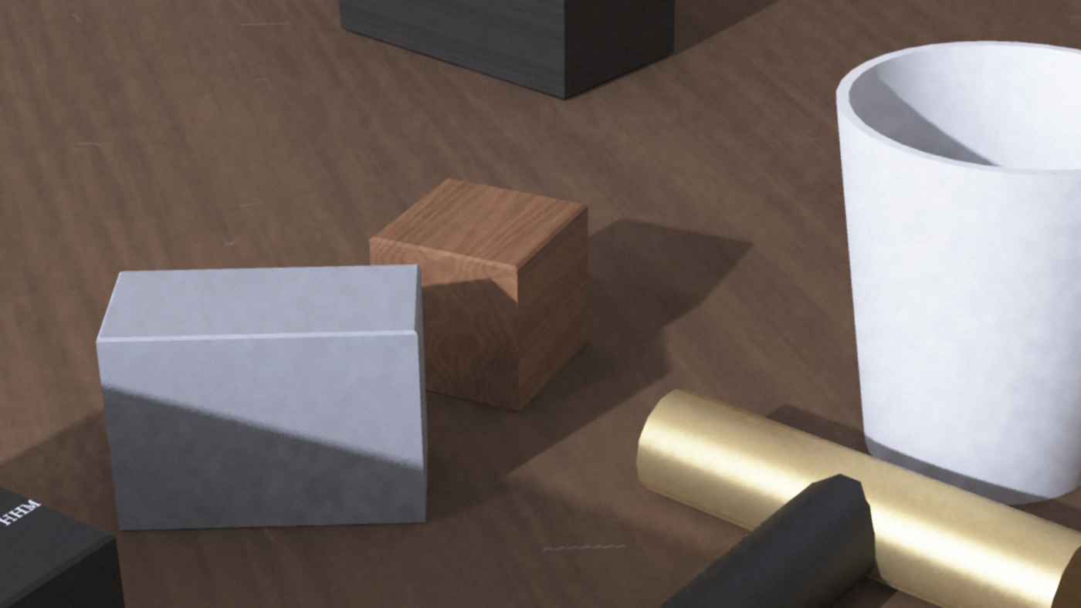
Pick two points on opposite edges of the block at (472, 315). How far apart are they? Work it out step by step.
Actual size ~ 6.1 cm
Edges: (457, 397), (497, 187)
Size in pixels = sqrt((497 - 457)**2 + (397 - 187)**2) = 214 px
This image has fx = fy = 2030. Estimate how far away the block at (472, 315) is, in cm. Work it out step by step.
Depth = focal length * actual size / size in pixels = 2030 * 6.1 / 214 = 57.9 cm
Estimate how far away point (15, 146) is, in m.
0.72
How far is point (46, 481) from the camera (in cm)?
52.0
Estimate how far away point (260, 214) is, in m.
0.66
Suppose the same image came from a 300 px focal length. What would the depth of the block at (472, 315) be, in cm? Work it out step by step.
Depth = focal length * actual size / size in pixels = 300 * 6.1 / 214 = 8.6 cm
